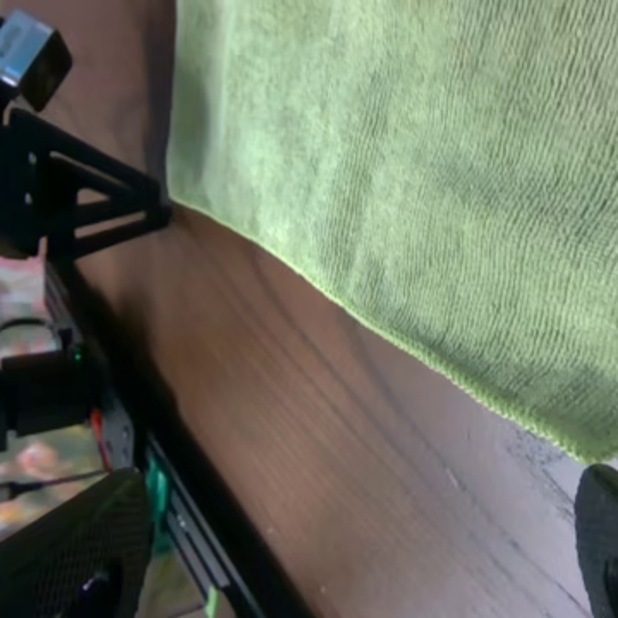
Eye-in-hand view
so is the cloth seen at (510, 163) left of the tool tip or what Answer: no
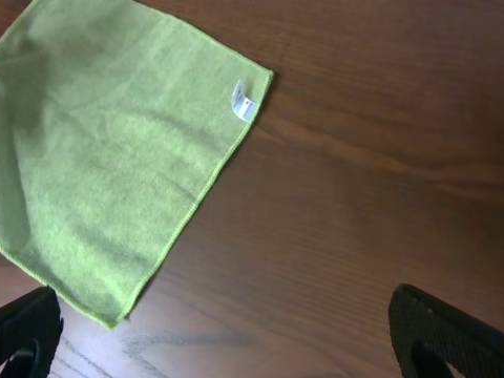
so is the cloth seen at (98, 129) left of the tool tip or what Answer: yes
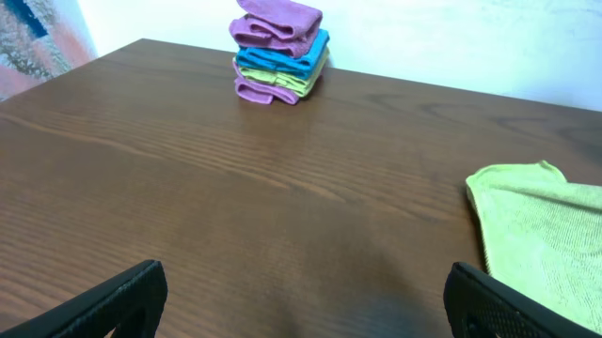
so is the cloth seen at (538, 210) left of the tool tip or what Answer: no
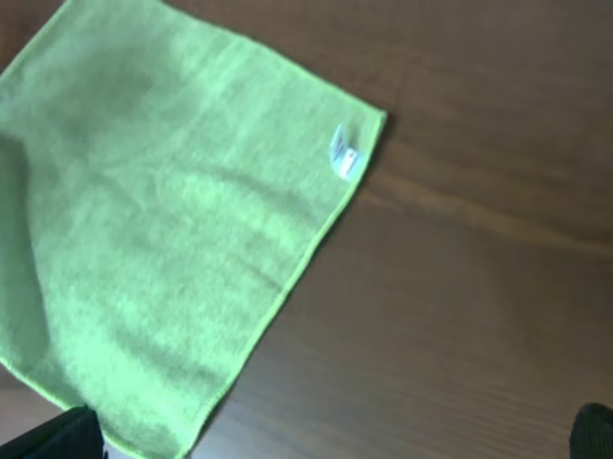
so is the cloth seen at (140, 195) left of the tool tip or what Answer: yes
